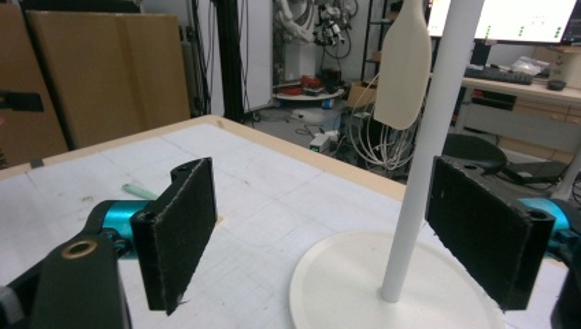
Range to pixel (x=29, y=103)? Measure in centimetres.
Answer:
36.6 centimetres
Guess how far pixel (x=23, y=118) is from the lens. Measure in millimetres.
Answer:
1574 millimetres
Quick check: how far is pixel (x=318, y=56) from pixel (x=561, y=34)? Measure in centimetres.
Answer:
244.0 centimetres
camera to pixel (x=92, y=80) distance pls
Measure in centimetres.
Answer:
168.1 centimetres
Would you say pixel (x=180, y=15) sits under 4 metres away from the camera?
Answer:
yes
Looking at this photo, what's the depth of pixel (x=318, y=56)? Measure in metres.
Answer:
3.495 metres
